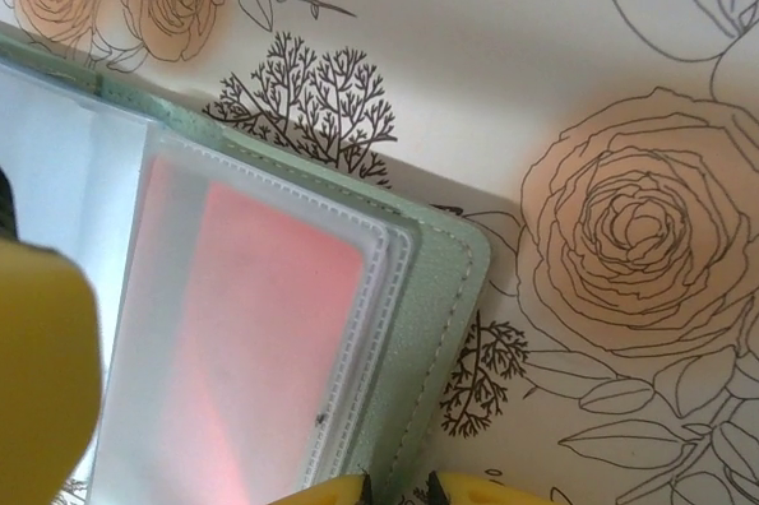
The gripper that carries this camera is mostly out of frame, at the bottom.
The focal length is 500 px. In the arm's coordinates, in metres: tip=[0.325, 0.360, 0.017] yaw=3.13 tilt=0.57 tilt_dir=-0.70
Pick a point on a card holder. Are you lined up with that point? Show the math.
Card holder: at (434, 325)
Where the gripper would land: (404, 493)
Offset right in the picture ≈ 0.007 m
Offset up in the picture ≈ 0.033 m
Picture right, in the arm's axes = (cos(yaw), sin(yaw)) = (cos(3.13), sin(3.13)) = (-1.000, 0.012)
Picture up, in the arm's axes = (-sin(yaw), cos(yaw)) = (-0.012, -1.000)
Move = offset right × picture right + offset up × picture up = 0.007 × (-1.000, 0.012) + 0.033 × (-0.012, -1.000) = (-0.007, -0.033) m
New position = tip + move = (0.325, 0.360) + (-0.007, -0.033) = (0.318, 0.327) m
Length of the move = √((-0.007)² + (-0.033)²) = 0.034 m
Lined up (within 0.02 m)? 0.034 ≥ 0.02, so no
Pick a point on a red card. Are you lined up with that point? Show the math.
Red card: at (265, 332)
Where the gripper would land: (404, 493)
Offset right in the picture ≈ -0.025 m
Offset up in the picture ≈ 0.031 m
Picture right, in the arm's axes = (cos(yaw), sin(yaw)) = (cos(3.13), sin(3.13)) = (-1.000, 0.012)
Picture up, in the arm's axes = (-sin(yaw), cos(yaw)) = (-0.012, -1.000)
Move = offset right × picture right + offset up × picture up = -0.025 × (-1.000, 0.012) + 0.031 × (-0.012, -1.000) = (0.025, -0.031) m
New position = tip + move = (0.325, 0.360) + (0.025, -0.031) = (0.350, 0.329) m
Length of the move = √(0.025² + (-0.031)²) = 0.040 m
Lined up (within 0.02 m)? 0.040 ≥ 0.02, so no
